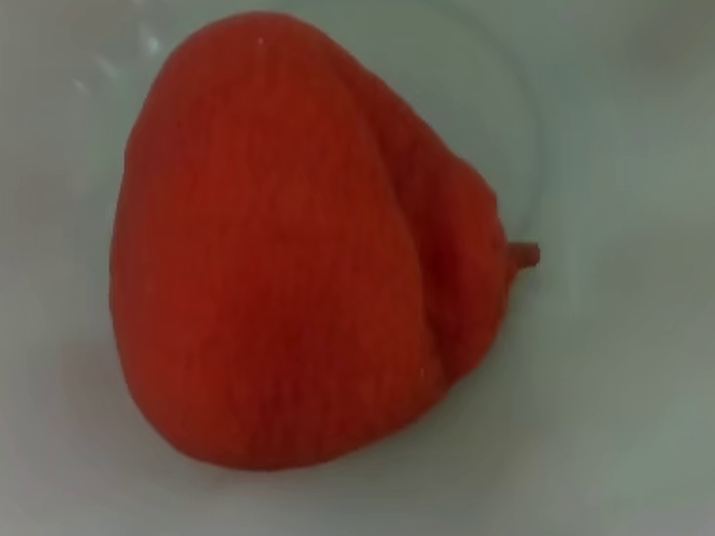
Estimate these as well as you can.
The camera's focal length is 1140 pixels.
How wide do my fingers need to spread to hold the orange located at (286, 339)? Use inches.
Maybe 3.0in.
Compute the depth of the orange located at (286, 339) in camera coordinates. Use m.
The depth is 0.196m.
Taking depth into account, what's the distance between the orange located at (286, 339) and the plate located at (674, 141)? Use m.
Best guess: 0.096m.
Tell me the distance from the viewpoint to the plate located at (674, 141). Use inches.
Looks like 9.3in.
